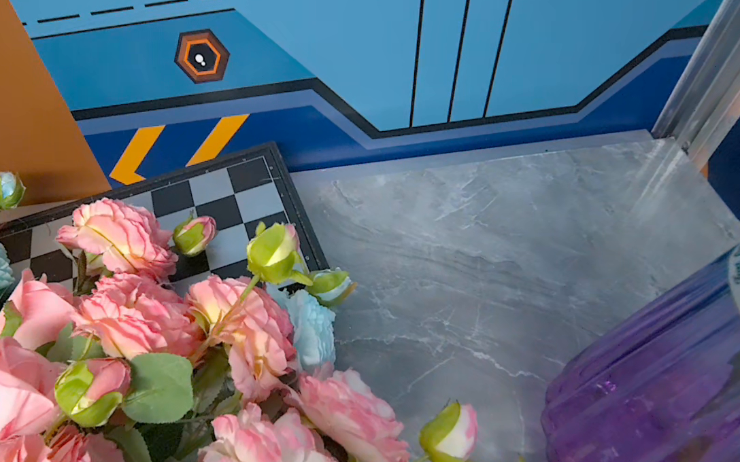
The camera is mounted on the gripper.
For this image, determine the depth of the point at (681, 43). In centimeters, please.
About 48.1 centimeters.

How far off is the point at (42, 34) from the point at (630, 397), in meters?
About 0.470 meters apart.

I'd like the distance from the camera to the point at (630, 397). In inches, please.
9.2 inches from the camera.

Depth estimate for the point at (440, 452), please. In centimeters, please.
Close to 22.5 centimeters.

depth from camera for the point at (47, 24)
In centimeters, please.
About 35.4 centimeters from the camera.

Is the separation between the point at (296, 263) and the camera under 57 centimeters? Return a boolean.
true

